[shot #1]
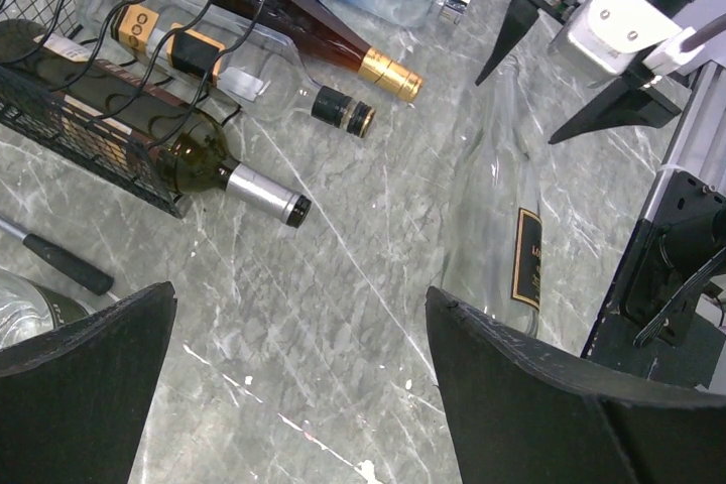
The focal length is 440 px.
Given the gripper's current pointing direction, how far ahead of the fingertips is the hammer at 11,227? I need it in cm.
About 16.0 cm.
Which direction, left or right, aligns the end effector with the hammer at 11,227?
Left.
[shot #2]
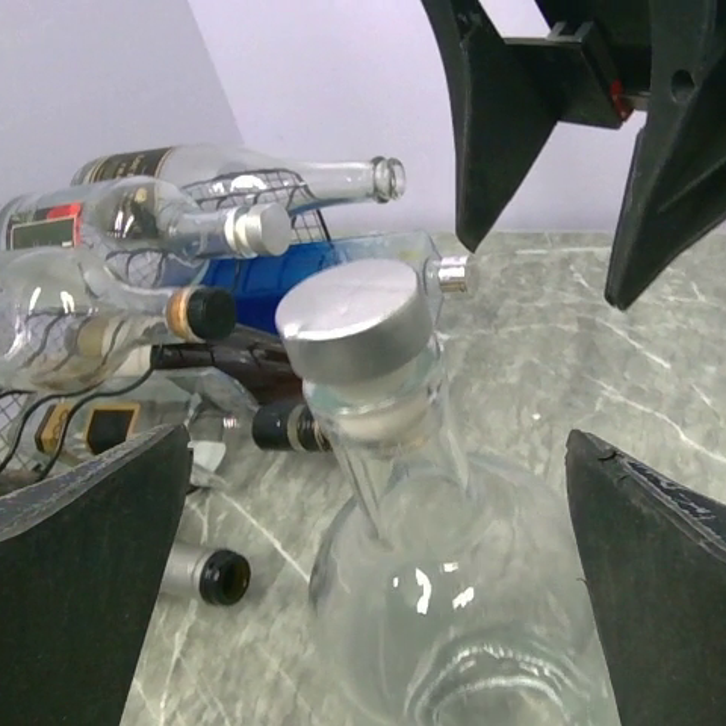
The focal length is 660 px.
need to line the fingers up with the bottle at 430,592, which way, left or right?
Right.
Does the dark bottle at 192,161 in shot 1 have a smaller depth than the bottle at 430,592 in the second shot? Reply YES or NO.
NO.
